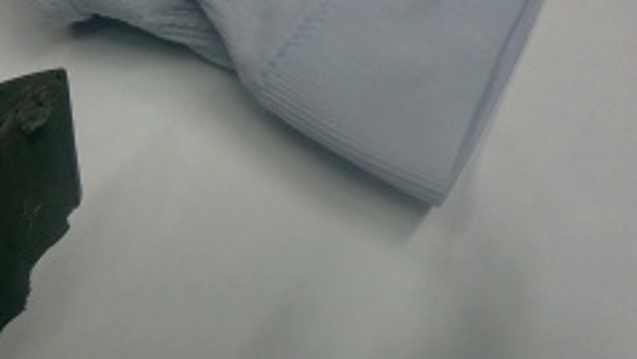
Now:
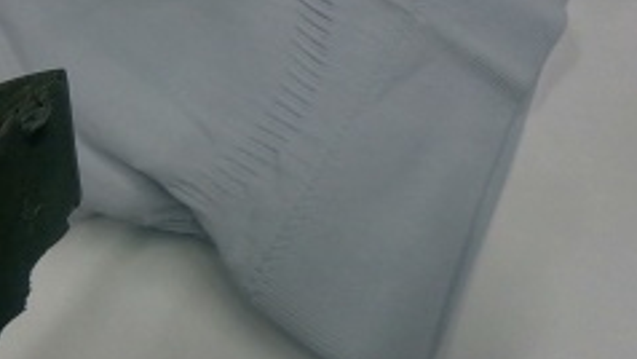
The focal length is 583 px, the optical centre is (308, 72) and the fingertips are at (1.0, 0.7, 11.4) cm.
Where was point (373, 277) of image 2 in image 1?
[394, 88]
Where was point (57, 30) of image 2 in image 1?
out of view
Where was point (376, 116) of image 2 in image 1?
out of view
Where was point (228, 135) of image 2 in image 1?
out of view
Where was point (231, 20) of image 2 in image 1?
out of view
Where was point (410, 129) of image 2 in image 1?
out of view
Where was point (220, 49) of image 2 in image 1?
out of view
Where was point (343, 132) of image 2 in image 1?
out of view
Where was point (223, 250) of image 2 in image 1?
[232, 43]
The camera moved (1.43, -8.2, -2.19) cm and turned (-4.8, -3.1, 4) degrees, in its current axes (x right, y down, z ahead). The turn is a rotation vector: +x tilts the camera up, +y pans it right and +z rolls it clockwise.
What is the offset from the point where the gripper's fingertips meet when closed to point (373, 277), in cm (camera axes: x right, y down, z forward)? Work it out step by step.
Same point in image 1: (394, 88)
Lens distortion: small
Without the rotation = (394, 88) rotated by (4.8, 3.1, -4) degrees = (426, 32)
Shift in y = 32 - 277 = -245 px
Pixels from centre = 32 - 72 = -40 px
Depth = (focal length × move down - pixels from centre × move ahead) / shift = (583 × (-8.2) - (-40) × (-2.19)) / (-245) = (-4780.6 - 87.6) / (-245) = -4868.2 / (-245) = 19.9 cm
Right of the camera = (x - centre x) × depth / focal length = (373 - 308) × 19.9 / 583 = 2.2 cm
Down from the camera = (y - centre y) × depth / focal length = (277 - 72) × 19.9 / 583 = 7.0 cm
Offset = (right, down, depth) - fingertips = (2.2, 7.0, 19.9) - (1.0, 0.7, 11.4) = (1.2, 6.3, 8.5) cm
Would the fingertips close on that exact spot? no
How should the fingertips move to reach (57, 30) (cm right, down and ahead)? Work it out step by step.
Same point in image 1: out of view, so can't triangulate
Depth ≈ 24.1 cm
Right of the camera = (x - centre x) × depth / focal length = (57 - 308) × 24.1 / 583 = -10.4 cm
Down from the camera = (y - centre y) × depth / focal length = (30 - 72) × 24.1 / 583 = -1.7 cm
Offset = (right, down, depth) - fingertips = (-10.4, -1.7, 24.1) - (1.0, 0.7, 11.4) = (-11.4, -2.4, 12.7) cm
Would the fingertips close on that exact spot? no
